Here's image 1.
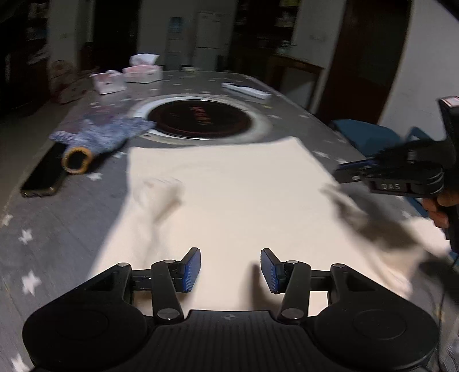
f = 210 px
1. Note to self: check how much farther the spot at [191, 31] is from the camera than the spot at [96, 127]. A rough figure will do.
About 10 ft.
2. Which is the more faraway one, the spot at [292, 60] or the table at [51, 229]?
The spot at [292, 60].
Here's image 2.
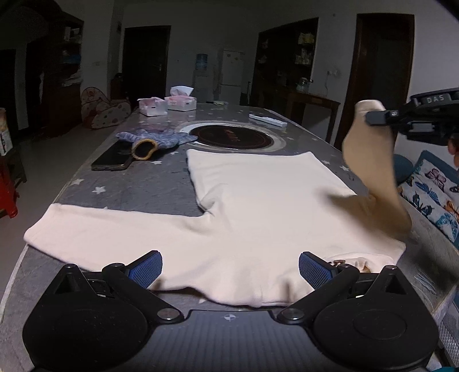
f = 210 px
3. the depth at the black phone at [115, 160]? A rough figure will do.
About 1 ft.
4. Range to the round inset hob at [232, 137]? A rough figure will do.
About 2 ft.
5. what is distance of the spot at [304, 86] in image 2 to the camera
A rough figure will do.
About 8 ft.
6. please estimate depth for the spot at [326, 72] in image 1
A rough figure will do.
About 6 ft.
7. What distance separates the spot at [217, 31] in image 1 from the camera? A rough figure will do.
About 11 ft.
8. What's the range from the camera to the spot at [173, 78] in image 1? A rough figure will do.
About 2 ft.
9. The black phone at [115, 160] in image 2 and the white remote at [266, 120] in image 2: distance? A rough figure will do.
About 2 ft.
